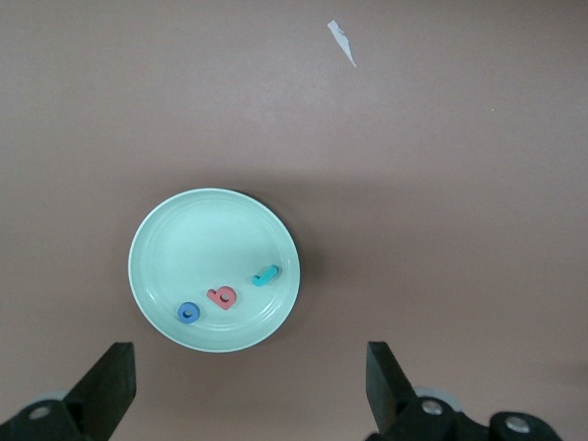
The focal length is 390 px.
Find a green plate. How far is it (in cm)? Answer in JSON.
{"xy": [207, 238], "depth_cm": 46.4}
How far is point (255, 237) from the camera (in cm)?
46.1
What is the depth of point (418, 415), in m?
0.101
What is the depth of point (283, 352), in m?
0.492
